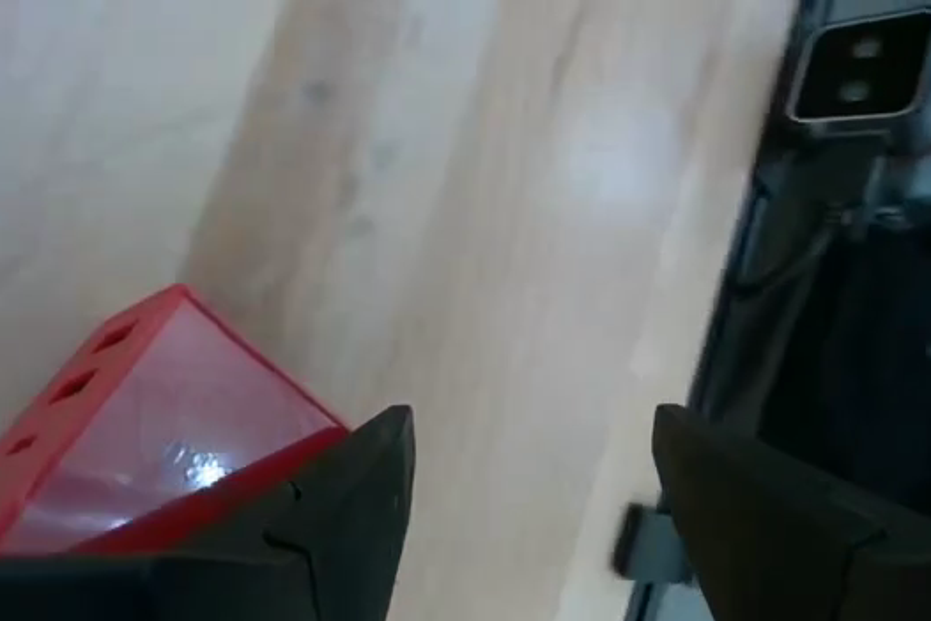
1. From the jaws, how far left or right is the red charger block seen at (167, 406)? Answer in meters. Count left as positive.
+0.048
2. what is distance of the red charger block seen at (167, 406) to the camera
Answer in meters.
0.070
